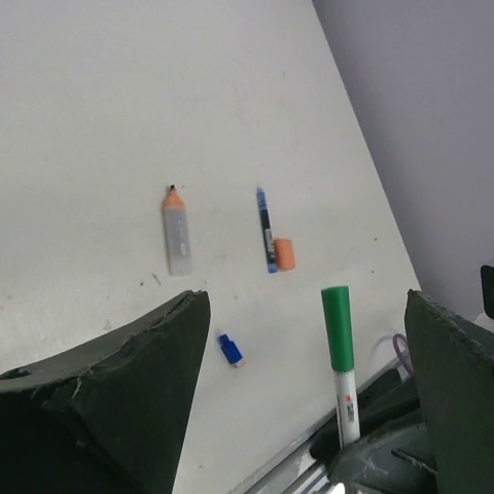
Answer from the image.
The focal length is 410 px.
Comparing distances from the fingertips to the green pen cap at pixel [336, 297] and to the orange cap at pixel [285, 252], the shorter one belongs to the green pen cap.
